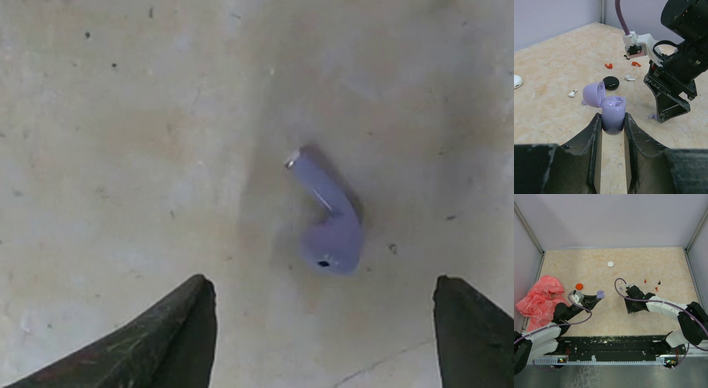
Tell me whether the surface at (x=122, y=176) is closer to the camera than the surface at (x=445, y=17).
nope
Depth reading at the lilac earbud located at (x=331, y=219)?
161mm
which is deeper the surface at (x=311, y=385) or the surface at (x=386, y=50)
the surface at (x=311, y=385)
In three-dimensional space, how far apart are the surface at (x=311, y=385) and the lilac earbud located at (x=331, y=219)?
54mm
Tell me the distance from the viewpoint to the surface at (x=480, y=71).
142mm
